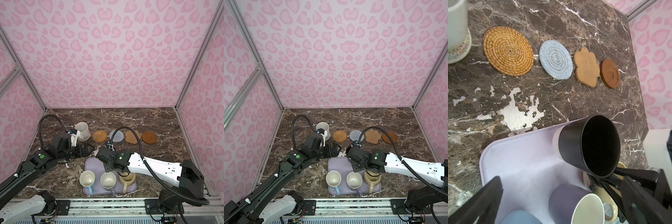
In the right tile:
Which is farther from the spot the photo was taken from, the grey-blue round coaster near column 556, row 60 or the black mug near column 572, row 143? That would be the grey-blue round coaster.
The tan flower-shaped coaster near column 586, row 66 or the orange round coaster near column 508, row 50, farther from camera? The tan flower-shaped coaster.
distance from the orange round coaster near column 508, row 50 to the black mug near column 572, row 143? Roughly 0.231 m in a straight line.
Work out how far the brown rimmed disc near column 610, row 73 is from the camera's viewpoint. 0.481 m, roughly.
